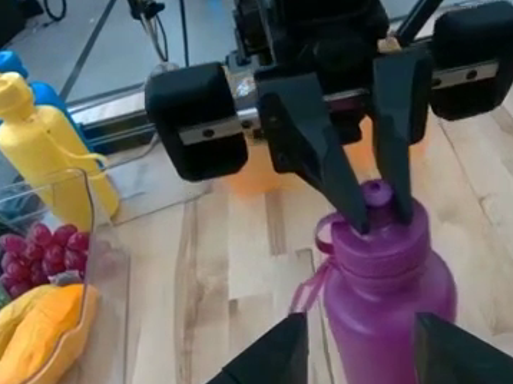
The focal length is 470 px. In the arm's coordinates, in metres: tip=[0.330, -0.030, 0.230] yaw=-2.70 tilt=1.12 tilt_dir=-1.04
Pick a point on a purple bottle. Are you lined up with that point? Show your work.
Purple bottle: at (386, 318)
Spot straight below the gripper: below the image
Error right in the image ≈ 0.002 m
Error up in the image ≈ 0.071 m
Image right, in the arm's axes = (cos(yaw), sin(yaw)) = (cos(-2.70), sin(-2.70)) = (-0.904, -0.427)
Image up, in the arm's axes = (-sin(yaw), cos(yaw)) = (0.427, -0.904)
Move = error right × image right + error up × image up = 0.002 × (-0.904, -0.427) + 0.071 × (0.427, -0.904) = (0.029, -0.065) m
Goal = tip + move = (0.330, -0.030) + (0.029, -0.065) = (0.359, -0.095) m
Length of the move = √(0.029² + (-0.065)²) = 0.071 m
Lined up (within 0.02 m)? 0.071 ≥ 0.02, so no
